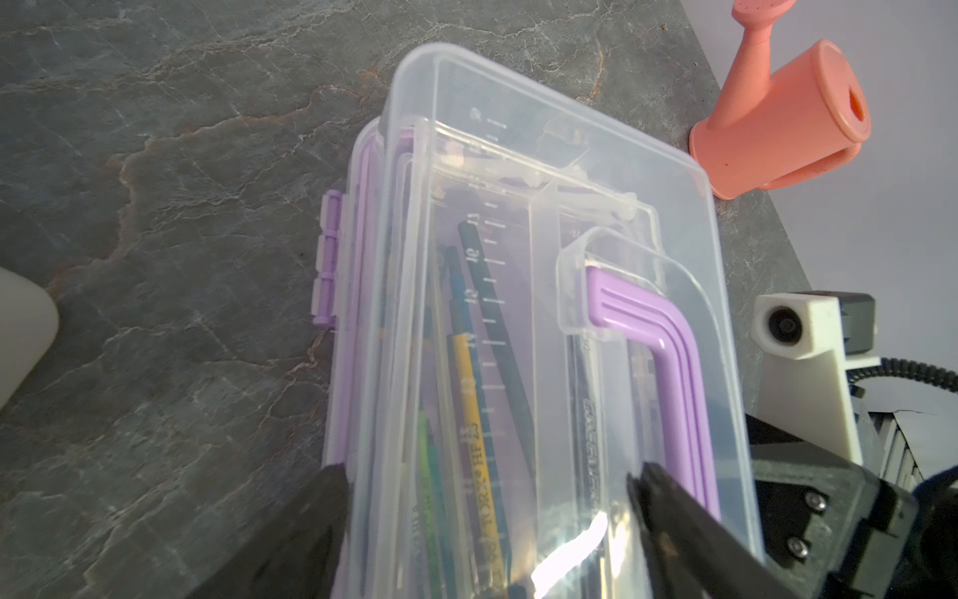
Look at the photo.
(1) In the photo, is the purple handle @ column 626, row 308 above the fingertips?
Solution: Yes.
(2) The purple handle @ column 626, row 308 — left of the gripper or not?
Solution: no
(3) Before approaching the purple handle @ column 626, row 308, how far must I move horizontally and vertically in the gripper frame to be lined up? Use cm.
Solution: Move the gripper 5.1 centimeters to the right and 3.0 centimeters up.
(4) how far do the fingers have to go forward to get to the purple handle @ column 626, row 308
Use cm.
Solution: 4.2 centimeters ahead.
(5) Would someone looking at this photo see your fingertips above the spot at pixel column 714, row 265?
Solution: No.
